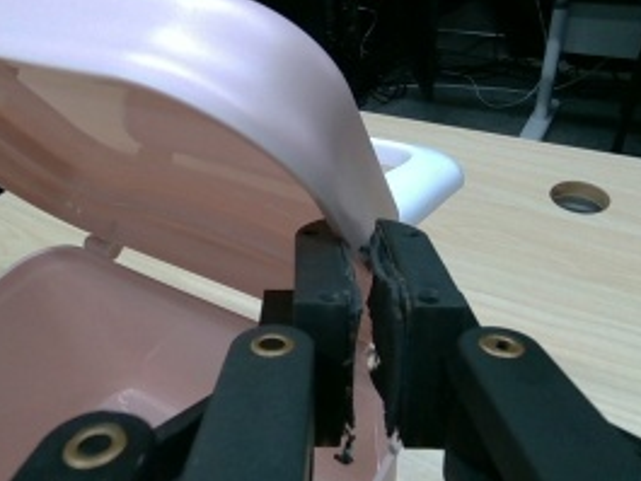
dist pixel (20, 317) to the lid at pixel (100, 73)	24 cm.
the lid at pixel (100, 73) distance from viewpoint	8 cm.
farther from viewpoint pixel (511, 245) vs pixel (448, 344)	Pixel (511, 245).
depth of pixel (298, 112)	9 cm.
pixel (446, 30) depth from viewpoint	217 cm.
